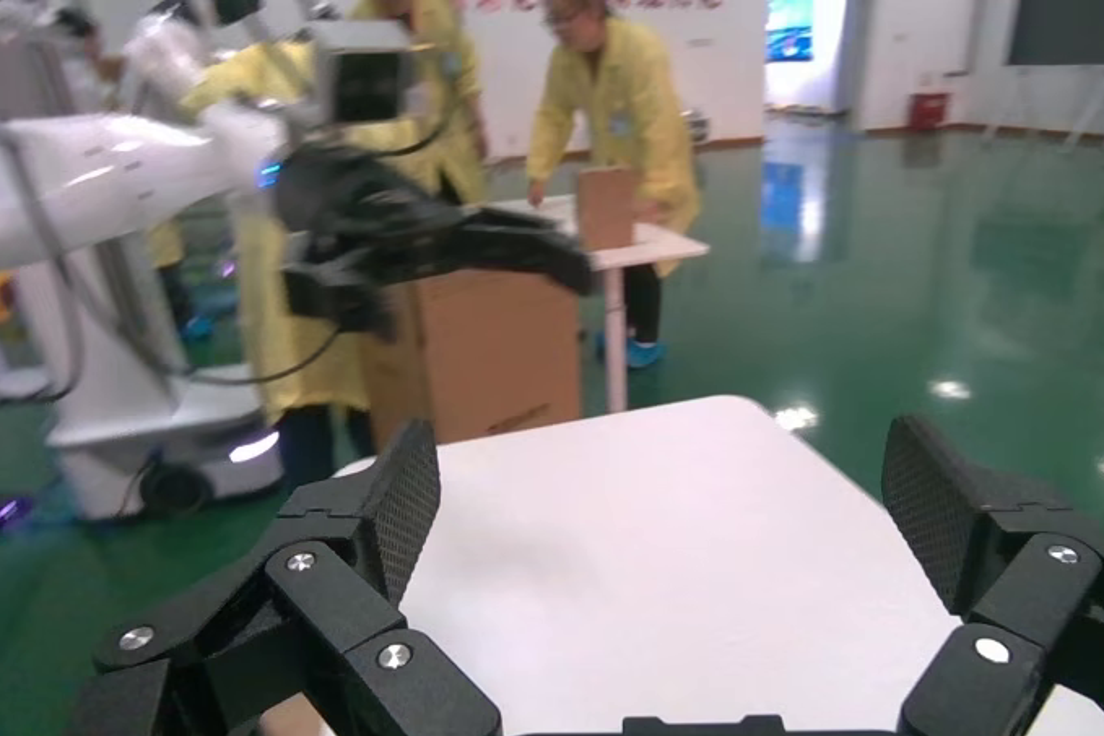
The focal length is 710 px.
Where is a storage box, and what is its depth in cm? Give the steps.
Location: (477, 372)
Endpoints: (363, 363), (577, 349)
Apparent span = √((577 - 363)² + (363 - 349)²) = 214 px
Actual span ≈ 44.6 cm
Depth = focal length · actual span / apparent span = 710 · 44.6 / 214 = 148.0 cm
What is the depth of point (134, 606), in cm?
162.5
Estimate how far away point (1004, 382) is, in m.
2.450
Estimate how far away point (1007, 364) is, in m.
2.559
